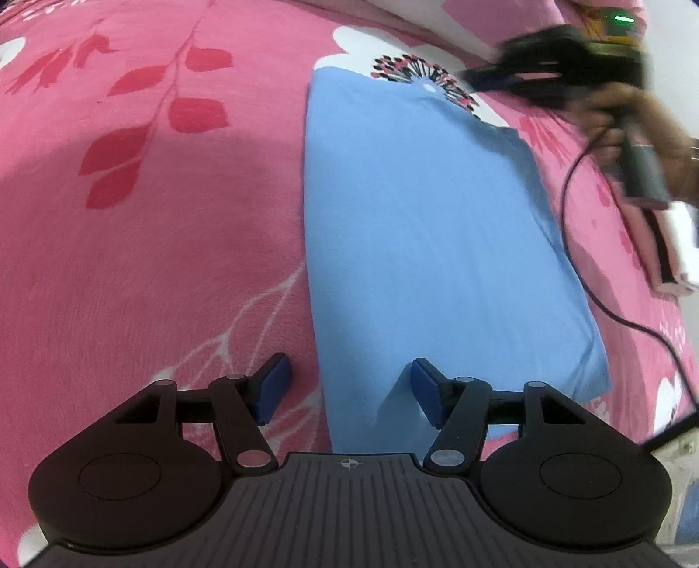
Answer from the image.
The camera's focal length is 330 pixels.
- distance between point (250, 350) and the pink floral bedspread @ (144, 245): 78 mm
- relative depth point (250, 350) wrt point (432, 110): -98 mm
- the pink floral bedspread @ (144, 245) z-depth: 142 mm
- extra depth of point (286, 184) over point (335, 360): 30 mm
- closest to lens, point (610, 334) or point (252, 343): Point (252, 343)
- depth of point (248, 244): 162 mm
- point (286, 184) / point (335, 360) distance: 105 mm
